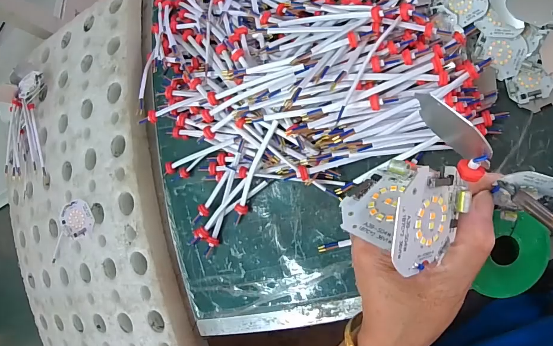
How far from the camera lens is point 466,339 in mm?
315

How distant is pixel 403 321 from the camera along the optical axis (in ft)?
0.563

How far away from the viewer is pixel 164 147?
1.431 ft

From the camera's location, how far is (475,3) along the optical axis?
0.874ft

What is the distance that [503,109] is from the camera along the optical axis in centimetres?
27.5

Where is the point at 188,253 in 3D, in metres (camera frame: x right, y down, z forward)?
(-0.103, 0.092, 0.406)

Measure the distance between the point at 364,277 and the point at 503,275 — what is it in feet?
0.367

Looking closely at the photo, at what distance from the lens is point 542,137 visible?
0.848 feet

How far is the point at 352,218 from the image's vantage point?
6.67 inches

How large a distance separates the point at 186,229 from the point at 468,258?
1.046ft

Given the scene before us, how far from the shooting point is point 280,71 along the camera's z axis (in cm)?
31.8

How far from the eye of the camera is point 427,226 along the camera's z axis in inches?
5.68

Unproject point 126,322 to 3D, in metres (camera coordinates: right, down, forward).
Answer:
(-0.200, 0.189, 0.408)

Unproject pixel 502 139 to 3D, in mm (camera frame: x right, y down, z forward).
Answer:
(198, -26, 277)
